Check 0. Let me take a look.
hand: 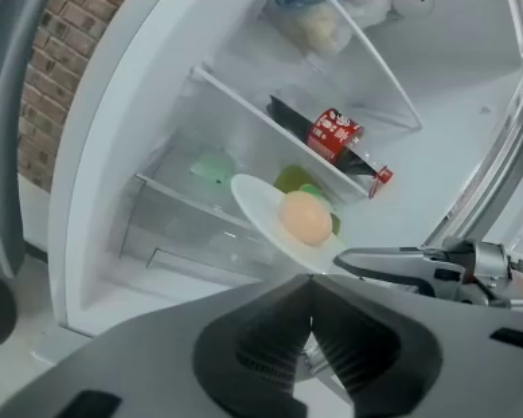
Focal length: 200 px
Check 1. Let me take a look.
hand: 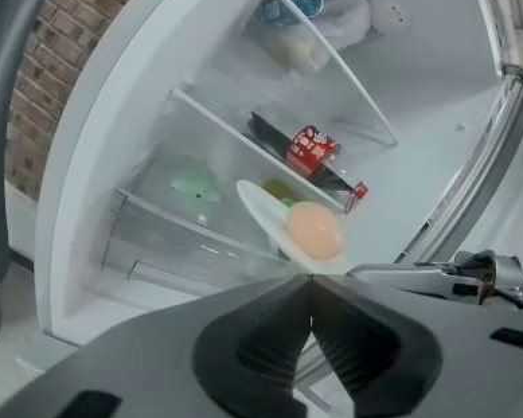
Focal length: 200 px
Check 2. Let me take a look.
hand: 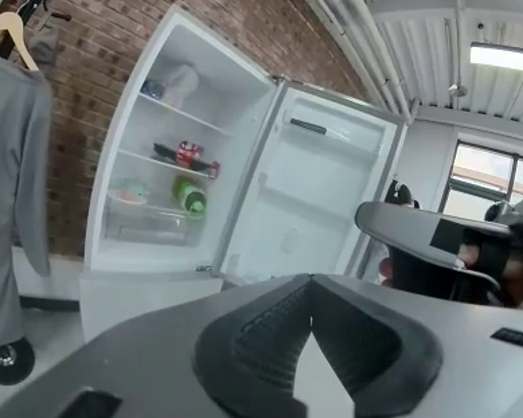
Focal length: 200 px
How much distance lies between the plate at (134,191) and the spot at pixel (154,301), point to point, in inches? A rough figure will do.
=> 17
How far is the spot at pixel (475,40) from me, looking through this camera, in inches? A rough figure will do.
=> 29
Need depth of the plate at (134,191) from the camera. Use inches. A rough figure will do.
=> 32
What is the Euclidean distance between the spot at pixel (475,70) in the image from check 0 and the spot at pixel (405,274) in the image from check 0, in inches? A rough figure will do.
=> 19
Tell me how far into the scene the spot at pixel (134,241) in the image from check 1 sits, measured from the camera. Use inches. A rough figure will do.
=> 12
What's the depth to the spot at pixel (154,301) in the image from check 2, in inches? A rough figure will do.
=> 27
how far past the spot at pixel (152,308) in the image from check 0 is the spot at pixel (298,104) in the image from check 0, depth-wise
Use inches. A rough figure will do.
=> 3
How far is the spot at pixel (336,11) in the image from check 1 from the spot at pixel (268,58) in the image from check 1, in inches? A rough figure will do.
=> 9
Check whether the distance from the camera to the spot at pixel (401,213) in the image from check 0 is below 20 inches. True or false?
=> True.
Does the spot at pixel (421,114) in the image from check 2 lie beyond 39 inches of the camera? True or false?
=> True.
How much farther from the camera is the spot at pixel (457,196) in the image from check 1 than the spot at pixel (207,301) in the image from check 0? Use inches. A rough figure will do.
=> 6
